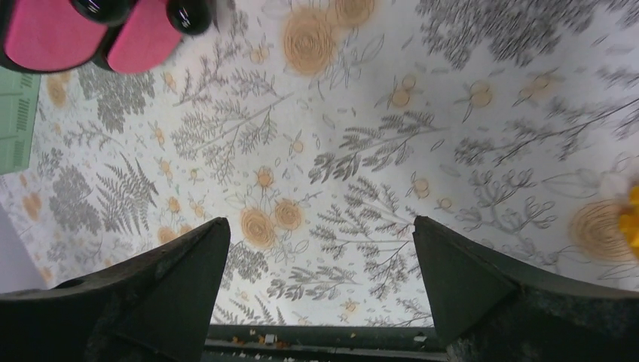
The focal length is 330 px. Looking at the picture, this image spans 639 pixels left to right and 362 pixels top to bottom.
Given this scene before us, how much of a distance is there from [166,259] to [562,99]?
201 millimetres

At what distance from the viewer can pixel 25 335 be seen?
52mm

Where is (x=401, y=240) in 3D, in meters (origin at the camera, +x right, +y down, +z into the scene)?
(0.059, 0.042, 0.243)

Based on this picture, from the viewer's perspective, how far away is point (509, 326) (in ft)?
0.241

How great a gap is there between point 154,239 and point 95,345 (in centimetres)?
37.8

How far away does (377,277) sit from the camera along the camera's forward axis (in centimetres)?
26.4

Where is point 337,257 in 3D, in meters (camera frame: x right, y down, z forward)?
(0.013, 0.061, 0.276)

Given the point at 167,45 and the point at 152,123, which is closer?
the point at 167,45

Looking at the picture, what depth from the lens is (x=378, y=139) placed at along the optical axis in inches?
8.91

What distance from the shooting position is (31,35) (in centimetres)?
19.3

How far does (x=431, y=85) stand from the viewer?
20.0 cm

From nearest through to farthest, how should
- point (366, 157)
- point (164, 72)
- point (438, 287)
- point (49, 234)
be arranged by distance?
point (438, 287) < point (366, 157) < point (164, 72) < point (49, 234)

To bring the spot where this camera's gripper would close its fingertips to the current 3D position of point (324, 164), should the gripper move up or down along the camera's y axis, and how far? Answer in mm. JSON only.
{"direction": "up", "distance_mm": 34}

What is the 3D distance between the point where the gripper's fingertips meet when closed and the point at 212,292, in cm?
5.4

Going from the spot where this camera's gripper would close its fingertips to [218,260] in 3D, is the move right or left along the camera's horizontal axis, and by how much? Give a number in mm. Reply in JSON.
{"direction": "left", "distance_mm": 42}

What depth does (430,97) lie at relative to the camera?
202mm

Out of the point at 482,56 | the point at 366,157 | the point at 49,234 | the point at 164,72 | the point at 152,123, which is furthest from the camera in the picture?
the point at 49,234

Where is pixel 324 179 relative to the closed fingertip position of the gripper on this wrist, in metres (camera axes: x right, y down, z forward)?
(0.002, -0.022, 0.108)

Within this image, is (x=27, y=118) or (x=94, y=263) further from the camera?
(x=94, y=263)

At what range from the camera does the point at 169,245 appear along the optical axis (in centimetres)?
10.7

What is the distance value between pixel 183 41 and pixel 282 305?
10.37 inches

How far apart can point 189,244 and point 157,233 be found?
1.083ft

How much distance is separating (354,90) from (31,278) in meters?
0.832

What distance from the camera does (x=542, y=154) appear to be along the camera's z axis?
184mm

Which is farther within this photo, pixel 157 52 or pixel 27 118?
pixel 27 118

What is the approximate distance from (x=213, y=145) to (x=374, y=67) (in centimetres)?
16.7

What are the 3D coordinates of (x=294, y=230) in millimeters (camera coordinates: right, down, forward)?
(-25, 40, 289)
